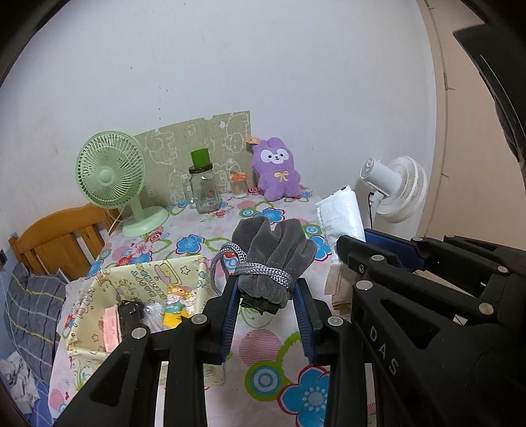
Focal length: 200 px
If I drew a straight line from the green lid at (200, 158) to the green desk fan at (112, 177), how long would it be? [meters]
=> 0.250 metres
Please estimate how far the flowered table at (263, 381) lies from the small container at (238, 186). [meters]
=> 0.556 metres
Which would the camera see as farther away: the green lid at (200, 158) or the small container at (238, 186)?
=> the small container
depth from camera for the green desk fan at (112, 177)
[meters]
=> 0.380 metres
